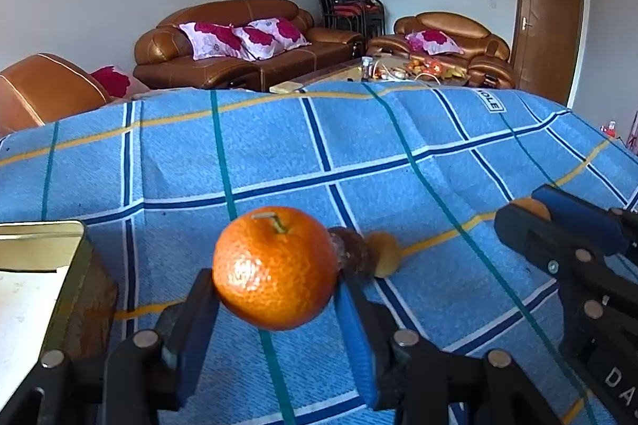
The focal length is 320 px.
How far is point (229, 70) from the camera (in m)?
1.930
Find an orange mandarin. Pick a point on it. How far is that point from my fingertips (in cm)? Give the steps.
Where the fingertips would meet: pixel (275, 279), depth ≈ 13.1 cm
Orange mandarin: pixel (275, 266), depth ≈ 9.7 cm
Forward = object depth - fingertip depth = 9.7 - 13.1 = -3.4 cm
Right of the fingertips ≈ 0.0 cm
Down from the fingertips ≈ -1.3 cm
Distance = sqrt(forward^2 + right^2 + down^2) = sqrt((-3.4)^2 + 0.0^2 + (-1.3)^2) = 3.6 cm
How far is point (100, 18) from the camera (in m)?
1.897
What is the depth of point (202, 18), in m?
2.318
